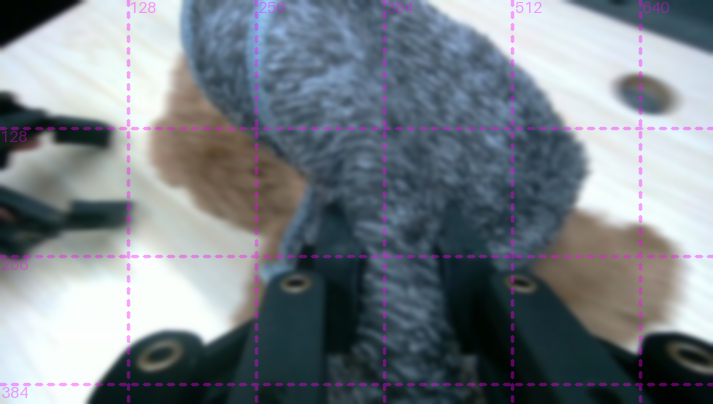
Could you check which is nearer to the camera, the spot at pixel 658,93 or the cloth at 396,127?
the cloth at 396,127
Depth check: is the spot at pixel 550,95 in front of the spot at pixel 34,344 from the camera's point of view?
no
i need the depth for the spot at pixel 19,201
9.0 inches
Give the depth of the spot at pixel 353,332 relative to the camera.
3.1 inches
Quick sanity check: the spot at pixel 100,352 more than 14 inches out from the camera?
no
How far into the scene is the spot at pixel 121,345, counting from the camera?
9.5 inches
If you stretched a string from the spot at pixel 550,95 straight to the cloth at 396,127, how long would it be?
11.6 inches
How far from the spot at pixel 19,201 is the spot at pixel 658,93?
20.0 inches
